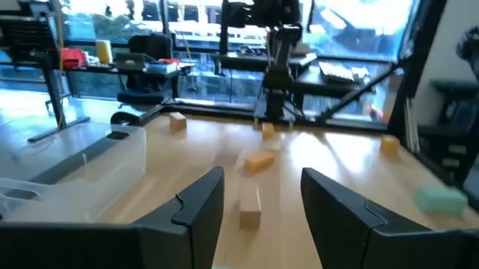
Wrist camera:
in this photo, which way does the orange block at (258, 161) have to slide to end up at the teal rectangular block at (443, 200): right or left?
right
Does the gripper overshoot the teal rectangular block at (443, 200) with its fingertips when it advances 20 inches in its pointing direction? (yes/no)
yes
